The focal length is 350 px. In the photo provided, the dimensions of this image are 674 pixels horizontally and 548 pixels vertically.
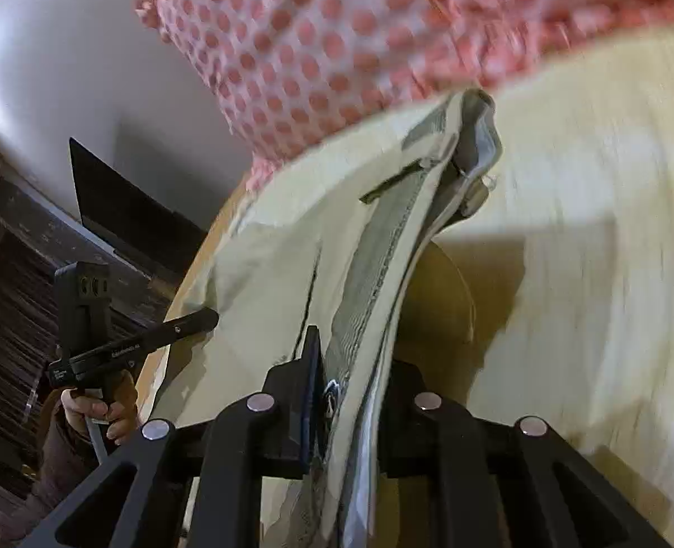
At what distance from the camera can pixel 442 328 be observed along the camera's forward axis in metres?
0.143

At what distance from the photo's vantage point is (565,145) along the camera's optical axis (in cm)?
13.8

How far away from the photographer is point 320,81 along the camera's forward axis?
0.344 m

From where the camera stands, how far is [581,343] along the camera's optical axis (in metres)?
0.098

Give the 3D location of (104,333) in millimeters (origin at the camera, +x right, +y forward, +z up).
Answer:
(-231, 285, -64)

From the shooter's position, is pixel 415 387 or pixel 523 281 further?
pixel 523 281

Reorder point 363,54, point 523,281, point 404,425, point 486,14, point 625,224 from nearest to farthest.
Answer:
point 404,425, point 625,224, point 523,281, point 486,14, point 363,54

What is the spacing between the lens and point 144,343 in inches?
10.05

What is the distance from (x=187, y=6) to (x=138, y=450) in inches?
21.16

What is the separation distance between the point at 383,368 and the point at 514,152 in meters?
0.153

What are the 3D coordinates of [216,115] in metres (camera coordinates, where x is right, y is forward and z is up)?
(-0.281, 0.703, 0.362)

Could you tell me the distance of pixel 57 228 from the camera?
84.55 inches

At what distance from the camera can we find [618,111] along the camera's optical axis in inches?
4.67

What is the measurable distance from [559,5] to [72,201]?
2536 millimetres

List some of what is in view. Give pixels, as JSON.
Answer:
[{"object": "waistband", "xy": [377, 270]}]

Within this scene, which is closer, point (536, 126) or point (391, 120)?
point (536, 126)

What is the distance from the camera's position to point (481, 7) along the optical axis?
0.730 ft

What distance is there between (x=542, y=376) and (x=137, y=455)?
0.126m
